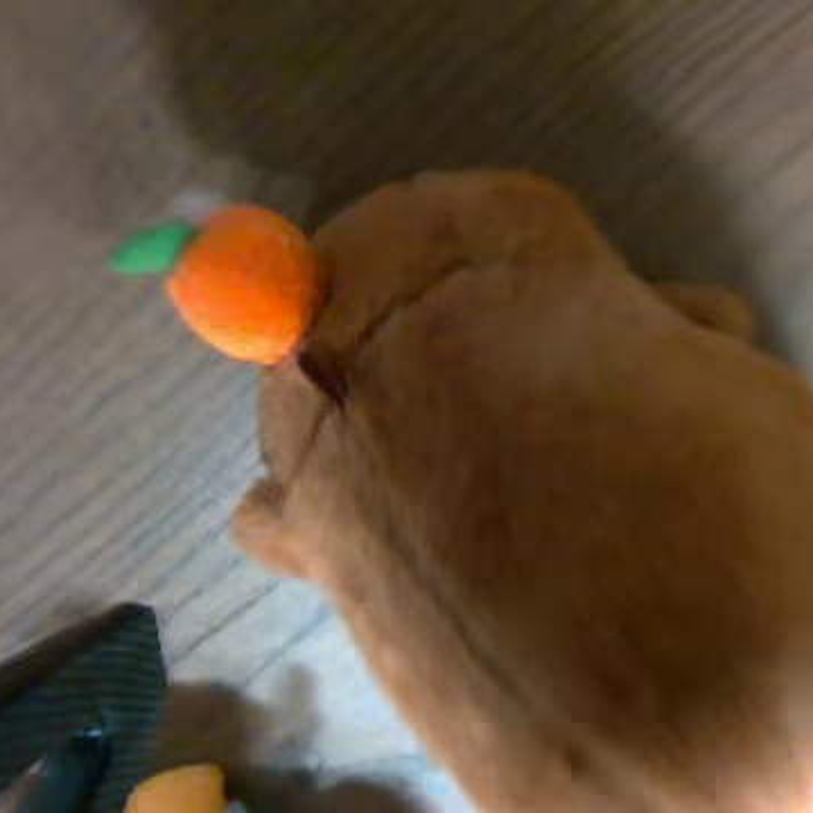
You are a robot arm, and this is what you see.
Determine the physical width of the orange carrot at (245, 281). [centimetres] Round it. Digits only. 2
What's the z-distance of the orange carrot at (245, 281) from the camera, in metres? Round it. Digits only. 0.09
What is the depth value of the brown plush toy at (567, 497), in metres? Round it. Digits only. 0.09
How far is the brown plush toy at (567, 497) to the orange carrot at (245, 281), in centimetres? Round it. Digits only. 5
